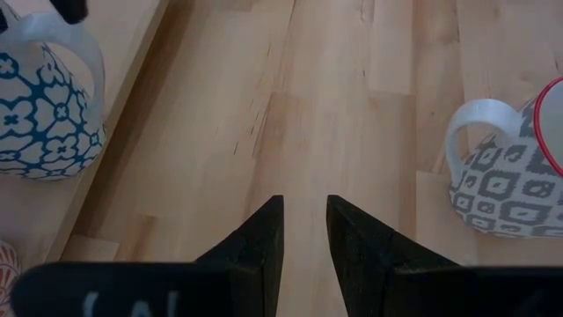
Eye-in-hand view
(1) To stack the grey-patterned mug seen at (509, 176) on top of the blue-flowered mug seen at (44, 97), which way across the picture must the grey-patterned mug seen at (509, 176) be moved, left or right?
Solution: left
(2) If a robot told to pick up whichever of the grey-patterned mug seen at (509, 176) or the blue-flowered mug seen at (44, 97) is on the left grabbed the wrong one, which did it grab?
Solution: the grey-patterned mug
